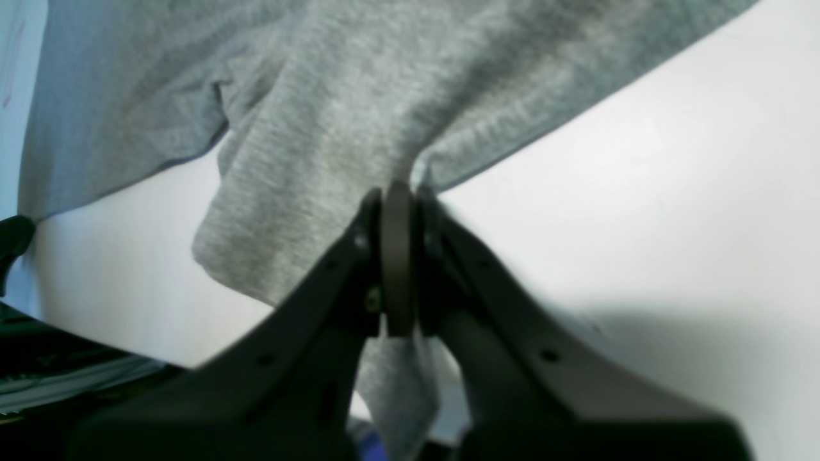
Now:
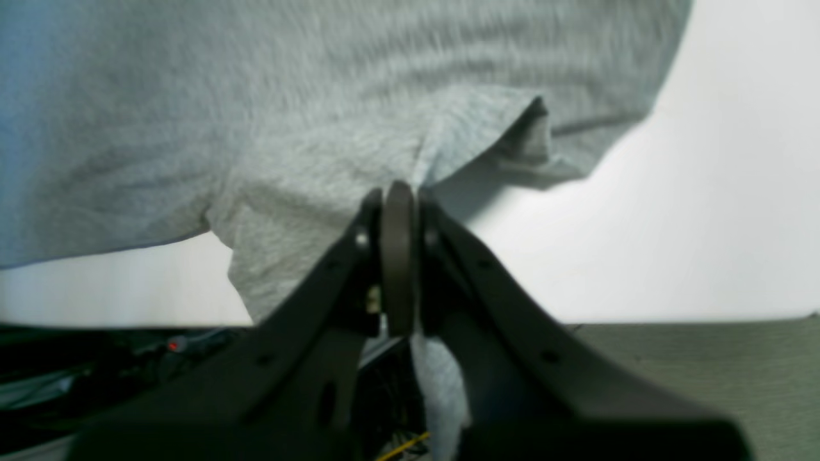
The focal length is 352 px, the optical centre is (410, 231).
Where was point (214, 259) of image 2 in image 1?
[239, 305]
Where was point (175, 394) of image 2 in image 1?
on the gripper
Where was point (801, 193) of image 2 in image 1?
out of view
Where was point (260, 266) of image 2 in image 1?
hidden
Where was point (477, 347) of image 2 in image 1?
on the gripper
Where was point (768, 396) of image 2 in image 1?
out of view
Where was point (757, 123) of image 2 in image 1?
out of view
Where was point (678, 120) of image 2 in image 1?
out of view
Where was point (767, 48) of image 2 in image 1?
out of view
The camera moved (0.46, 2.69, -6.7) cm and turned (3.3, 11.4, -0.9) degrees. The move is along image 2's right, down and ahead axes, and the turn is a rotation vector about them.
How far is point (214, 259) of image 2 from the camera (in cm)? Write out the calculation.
Same point in image 1: (239, 305)
Lens distortion: small
With the camera's turn undone = (239, 305) rotated by (-3.3, -11.4, 0.9) degrees = (137, 334)
Parallax in x = 137 - 214 = -77 px
Pixels from centre = 137 - 410 = -273 px
Depth = (focal length * move right - pixels from centre * move ahead) / parallax = (352 * 0.46 - (-273) * (-6.7)) / (-77) = (161.92 - 1829.1) / (-77) = -1667.18 / (-77) = 21.7 cm
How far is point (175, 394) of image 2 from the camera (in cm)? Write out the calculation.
Same point in image 1: it moves with the camera, so can't triangulate
Depth by eye ~ 5.1 cm
